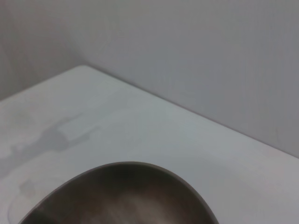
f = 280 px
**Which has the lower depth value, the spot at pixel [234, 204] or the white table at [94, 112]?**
the spot at pixel [234, 204]

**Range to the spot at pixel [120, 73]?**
66.5 centimeters

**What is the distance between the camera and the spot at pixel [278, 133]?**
41.5 centimeters

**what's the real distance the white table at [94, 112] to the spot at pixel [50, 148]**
12.0 centimeters

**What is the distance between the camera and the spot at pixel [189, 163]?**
43.5 centimeters

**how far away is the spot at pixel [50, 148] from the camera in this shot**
53.0 centimeters

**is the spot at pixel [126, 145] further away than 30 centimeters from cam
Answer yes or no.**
yes

